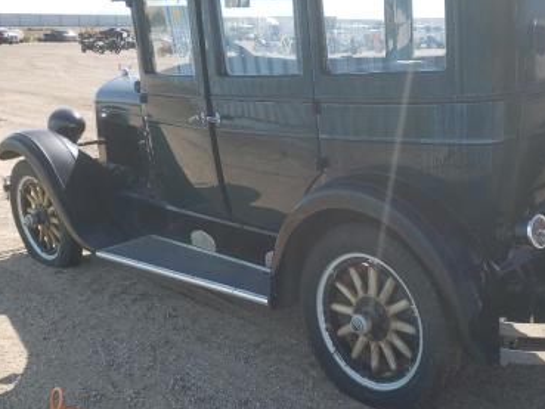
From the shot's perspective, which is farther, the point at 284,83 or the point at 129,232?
the point at 129,232

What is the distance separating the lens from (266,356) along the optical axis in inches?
151

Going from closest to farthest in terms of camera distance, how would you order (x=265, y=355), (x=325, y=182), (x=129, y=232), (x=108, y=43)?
(x=325, y=182)
(x=265, y=355)
(x=129, y=232)
(x=108, y=43)

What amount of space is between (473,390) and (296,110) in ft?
5.69

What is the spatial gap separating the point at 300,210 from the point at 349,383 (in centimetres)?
92

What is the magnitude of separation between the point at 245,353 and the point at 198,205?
1.14m

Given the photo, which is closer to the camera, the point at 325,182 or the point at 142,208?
the point at 325,182

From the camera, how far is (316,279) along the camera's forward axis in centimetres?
332

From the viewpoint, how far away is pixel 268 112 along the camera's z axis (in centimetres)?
367

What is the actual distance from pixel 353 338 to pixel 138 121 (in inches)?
101

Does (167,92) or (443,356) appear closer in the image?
(443,356)

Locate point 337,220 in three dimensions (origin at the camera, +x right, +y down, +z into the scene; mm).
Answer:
(317, 79, 3199)

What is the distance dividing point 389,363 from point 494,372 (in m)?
0.75

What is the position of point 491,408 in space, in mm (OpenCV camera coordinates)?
(1083, 1013, 3167)

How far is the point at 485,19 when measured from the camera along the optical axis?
104 inches

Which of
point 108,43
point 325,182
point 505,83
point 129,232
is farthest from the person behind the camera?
point 108,43

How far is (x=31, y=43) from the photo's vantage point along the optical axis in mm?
50453

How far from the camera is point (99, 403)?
3.49 m

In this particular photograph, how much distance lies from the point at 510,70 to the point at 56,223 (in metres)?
3.75

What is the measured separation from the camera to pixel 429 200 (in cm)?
293

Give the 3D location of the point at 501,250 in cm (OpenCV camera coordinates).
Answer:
(102, 20, 287)

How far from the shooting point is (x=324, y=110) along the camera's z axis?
3339 mm

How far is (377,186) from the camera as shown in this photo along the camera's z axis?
2995mm
